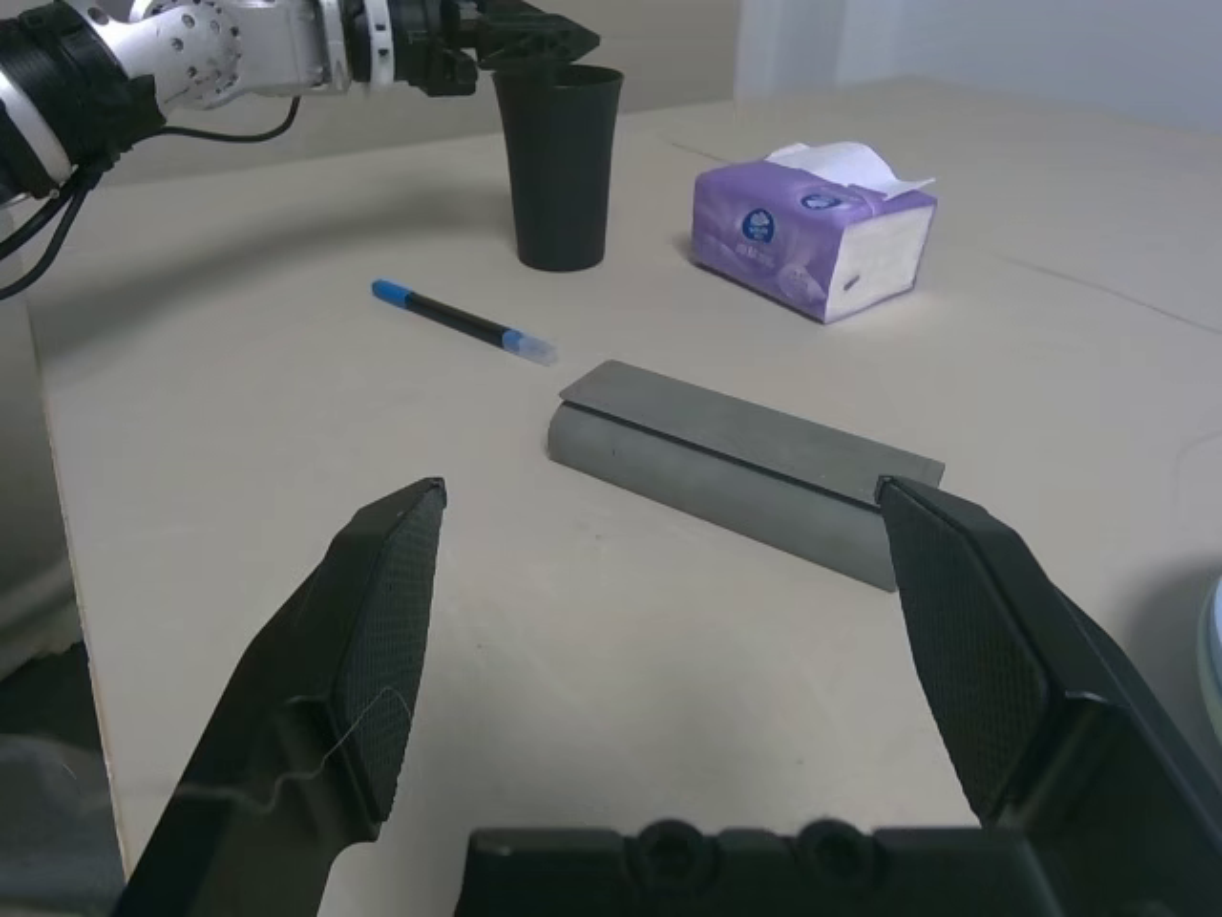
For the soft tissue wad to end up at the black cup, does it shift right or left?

Left

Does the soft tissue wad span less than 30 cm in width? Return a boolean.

True

